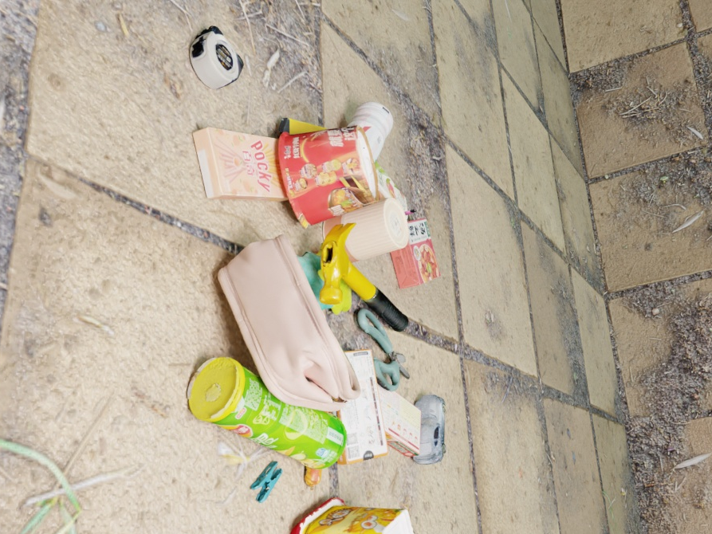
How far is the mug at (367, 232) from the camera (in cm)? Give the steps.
Opposite edges: (324, 235), (404, 208)
True size parallel to the image plane ~ 12.7 cm
Size in the image = sqrt((404 - 324)**2 + (235 - 208)**2) = 84 px
Focal length ~ 730 px
Distance from the camera = focal length * true size / size in the image = 730 * 12.7 / 84 = 110.4 cm
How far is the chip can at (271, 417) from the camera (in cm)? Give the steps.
Opposite edges: (191, 377), (342, 452)
True size parallel to the image plane ~ 19.5 cm
Size in the image = sqrt((342 - 191)**2 + (452 - 377)**2) = 169 px
Distance from the camera = focal length * true size / size in the image = 730 * 19.5 / 169 = 84.2 cm
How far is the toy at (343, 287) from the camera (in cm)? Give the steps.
Opposite edges: (318, 269), (348, 311)
True size parallel to the image plane ~ 7.5 cm
Size in the image = sqrt((348 - 318)**2 + (311 - 269)**2) = 52 px
Distance from the camera = focal length * true size / size in the image = 730 * 7.5 / 52 = 105.3 cm
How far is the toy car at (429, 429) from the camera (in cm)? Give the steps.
Opposite edges: (430, 394), (428, 464)
True size parallel to the image plane ~ 11.5 cm
Size in the image = sqrt((430 - 428)**2 + (464 - 394)**2) = 70 px
Distance from the camera = focal length * true size / size in the image = 730 * 11.5 / 70 = 119.9 cm
